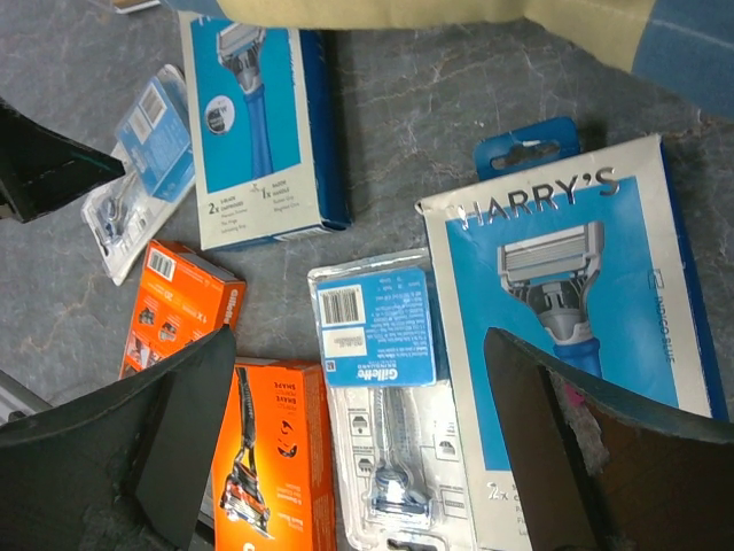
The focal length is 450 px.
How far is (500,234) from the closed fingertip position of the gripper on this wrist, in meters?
0.111

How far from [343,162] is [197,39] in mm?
150

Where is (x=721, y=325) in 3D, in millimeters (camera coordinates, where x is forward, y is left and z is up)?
(206, -166, -23)

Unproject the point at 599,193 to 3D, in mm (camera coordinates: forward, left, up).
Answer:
(199, -105, 37)

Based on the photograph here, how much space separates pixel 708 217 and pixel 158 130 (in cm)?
38.8

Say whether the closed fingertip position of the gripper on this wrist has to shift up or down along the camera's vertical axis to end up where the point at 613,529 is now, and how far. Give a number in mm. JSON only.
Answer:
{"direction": "down", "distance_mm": 22}

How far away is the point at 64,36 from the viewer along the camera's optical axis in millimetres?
486

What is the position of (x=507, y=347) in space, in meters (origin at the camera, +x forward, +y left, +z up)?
(0.127, -0.041, -0.020)

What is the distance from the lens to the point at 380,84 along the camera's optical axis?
29.3 centimetres

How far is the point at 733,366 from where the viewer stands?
0.205m

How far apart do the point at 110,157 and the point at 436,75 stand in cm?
25.0

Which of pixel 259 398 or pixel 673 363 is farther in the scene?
pixel 259 398

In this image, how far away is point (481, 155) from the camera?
0.234 meters

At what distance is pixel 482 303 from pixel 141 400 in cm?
17.7

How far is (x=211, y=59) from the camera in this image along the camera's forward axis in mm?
327

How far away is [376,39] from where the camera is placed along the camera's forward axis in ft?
0.962

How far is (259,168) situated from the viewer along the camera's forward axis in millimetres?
306

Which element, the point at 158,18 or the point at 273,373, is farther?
the point at 158,18

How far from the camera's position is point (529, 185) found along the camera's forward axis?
21.4cm

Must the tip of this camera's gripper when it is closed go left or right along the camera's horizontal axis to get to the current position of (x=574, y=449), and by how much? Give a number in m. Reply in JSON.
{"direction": "right", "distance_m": 0.043}

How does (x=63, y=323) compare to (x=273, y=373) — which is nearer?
(x=273, y=373)

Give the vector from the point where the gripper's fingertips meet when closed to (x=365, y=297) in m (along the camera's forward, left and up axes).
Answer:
(0.133, -0.002, 0.007)

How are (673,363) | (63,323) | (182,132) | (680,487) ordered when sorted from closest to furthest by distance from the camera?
(680,487) → (673,363) → (182,132) → (63,323)

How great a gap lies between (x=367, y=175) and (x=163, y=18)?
26.8cm

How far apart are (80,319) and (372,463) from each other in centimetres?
37.6

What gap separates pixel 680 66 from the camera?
14.3 cm

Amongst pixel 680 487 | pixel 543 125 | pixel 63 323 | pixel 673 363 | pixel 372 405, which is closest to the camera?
pixel 680 487
